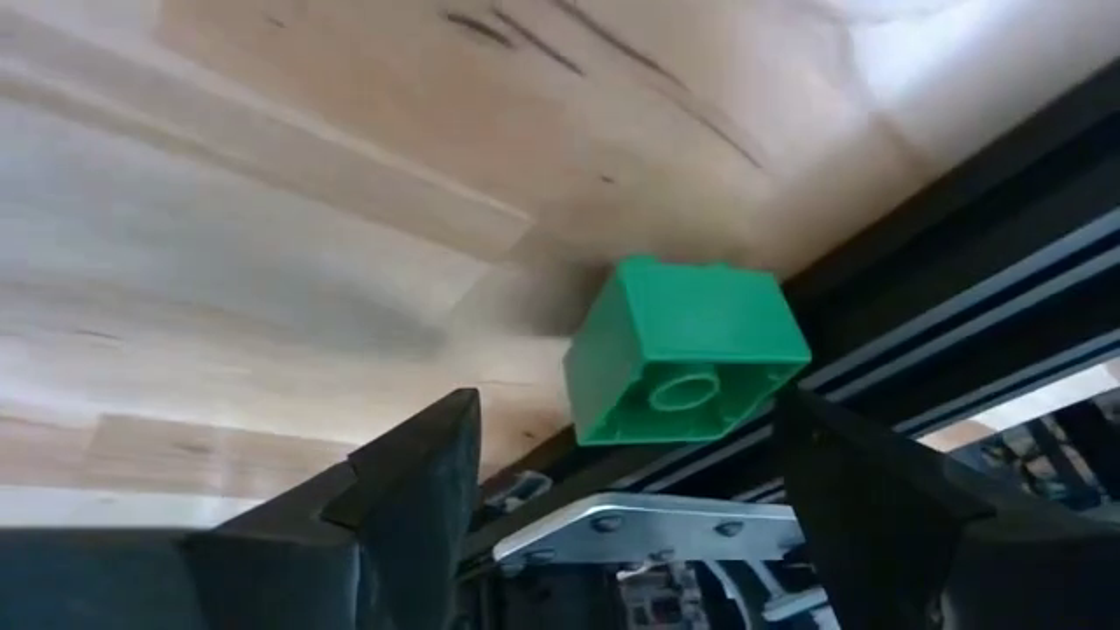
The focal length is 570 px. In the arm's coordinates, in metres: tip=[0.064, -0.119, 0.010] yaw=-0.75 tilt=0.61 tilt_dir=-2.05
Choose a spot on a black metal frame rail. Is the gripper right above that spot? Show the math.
Black metal frame rail: pixel (980, 300)
Going straight down, the gripper lands at: (622, 414)
Gap right in the picture ≈ 0.066 m
Gap up in the picture ≈ 0.019 m
Picture right, in the arm's axes = (cos(yaw), sin(yaw)) = (cos(-0.75), sin(-0.75)) = (0.732, -0.682)
Picture up, in the arm's axes = (-sin(yaw), cos(yaw)) = (0.682, 0.732)
Move = gap right · picture right + gap up · picture up = 0.066 · (0.732, -0.682) + 0.019 · (0.682, 0.732) = (0.061, -0.031) m
Target = tip + move = (0.064, -0.119) + (0.061, -0.031) = (0.125, -0.150) m
Length of the move = √(0.061² + (-0.031)²) = 0.068 m
Lined up (within 0.02 m)? 0.068 ≥ 0.02, so no
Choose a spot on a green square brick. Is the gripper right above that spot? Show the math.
Green square brick: pixel (688, 350)
Going straight down, the gripper lands at: (622, 414)
Gap right in the picture ≈ 0.010 m
Gap up in the picture ≈ 0.020 m
Picture right, in the arm's axes = (cos(yaw), sin(yaw)) = (cos(-0.75), sin(-0.75)) = (0.732, -0.682)
Picture up, in the arm's axes = (-sin(yaw), cos(yaw)) = (0.682, 0.732)
Move = gap right · picture right + gap up · picture up = 0.010 · (0.732, -0.682) + 0.020 · (0.682, 0.732) = (0.021, 0.008) m
Target = tip + move = (0.064, -0.119) + (0.021, 0.008) = (0.085, -0.111) m
Length of the move = √(0.021² + 0.008²) = 0.022 m
Lined up (within 0.02 m)? 0.022 ≥ 0.02, so no
